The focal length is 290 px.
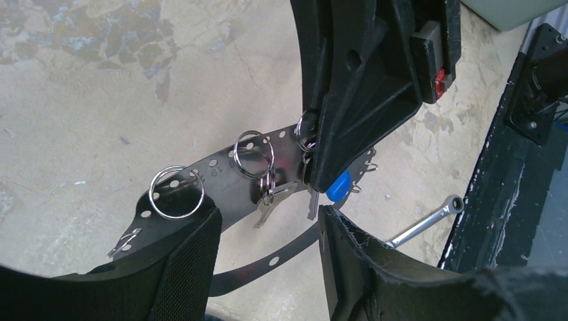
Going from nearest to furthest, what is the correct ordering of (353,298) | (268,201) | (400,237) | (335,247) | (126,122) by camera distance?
(353,298) → (335,247) → (268,201) → (126,122) → (400,237)

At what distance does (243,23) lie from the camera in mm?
331

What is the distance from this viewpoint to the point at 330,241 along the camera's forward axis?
12.7 centimetres

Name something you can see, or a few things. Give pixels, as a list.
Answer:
- band (217, 175)

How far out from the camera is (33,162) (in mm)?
256

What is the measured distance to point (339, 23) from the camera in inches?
4.87

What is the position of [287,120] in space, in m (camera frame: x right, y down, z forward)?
(-0.001, -0.048, 0.325)

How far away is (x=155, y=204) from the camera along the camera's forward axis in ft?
0.401

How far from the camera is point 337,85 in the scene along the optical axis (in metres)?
0.140

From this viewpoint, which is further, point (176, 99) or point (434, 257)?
point (434, 257)

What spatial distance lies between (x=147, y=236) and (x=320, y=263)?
0.730 feet

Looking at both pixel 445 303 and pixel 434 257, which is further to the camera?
pixel 434 257

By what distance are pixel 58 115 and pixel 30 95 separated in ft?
0.098

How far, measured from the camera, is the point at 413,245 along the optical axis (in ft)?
1.115

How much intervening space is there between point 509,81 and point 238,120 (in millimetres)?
408

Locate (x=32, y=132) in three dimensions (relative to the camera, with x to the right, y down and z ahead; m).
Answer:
(-0.233, -0.028, 0.259)

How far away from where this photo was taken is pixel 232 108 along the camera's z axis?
31.0 cm

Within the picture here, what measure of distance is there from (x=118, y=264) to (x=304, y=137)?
10.7cm
